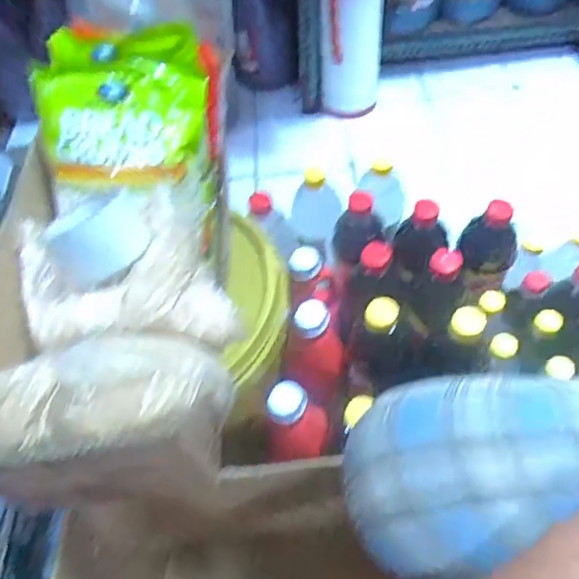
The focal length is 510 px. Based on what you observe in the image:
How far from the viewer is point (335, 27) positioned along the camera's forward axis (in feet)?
3.575

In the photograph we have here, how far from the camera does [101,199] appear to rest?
45.5 centimetres

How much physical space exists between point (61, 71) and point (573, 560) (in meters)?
0.523

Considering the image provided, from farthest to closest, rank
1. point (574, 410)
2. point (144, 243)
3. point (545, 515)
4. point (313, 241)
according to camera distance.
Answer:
1. point (313, 241)
2. point (144, 243)
3. point (574, 410)
4. point (545, 515)

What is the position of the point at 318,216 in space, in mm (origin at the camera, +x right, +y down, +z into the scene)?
(41, -103, 726)

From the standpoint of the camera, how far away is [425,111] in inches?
46.72

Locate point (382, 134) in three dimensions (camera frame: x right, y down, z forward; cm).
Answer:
(21.1, -35.0, 116.7)

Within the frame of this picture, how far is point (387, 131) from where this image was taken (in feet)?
3.813

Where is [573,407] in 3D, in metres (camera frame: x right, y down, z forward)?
(0.149, 0.062, 0.270)

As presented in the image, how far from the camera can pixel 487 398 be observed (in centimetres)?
27.9

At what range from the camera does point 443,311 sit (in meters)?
0.668

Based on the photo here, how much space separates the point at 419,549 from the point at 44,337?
34.2cm

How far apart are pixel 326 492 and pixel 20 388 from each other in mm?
298

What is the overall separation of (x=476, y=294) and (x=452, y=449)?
461 mm

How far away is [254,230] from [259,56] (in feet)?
2.513

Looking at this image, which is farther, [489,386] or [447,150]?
[447,150]

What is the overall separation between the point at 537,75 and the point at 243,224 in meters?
0.981

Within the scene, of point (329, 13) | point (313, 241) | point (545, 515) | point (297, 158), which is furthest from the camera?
point (297, 158)

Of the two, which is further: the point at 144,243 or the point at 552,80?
the point at 552,80

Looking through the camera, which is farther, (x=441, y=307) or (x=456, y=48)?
(x=456, y=48)

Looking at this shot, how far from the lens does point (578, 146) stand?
3.617 ft

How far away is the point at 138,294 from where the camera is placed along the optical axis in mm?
410

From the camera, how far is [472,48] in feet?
3.983
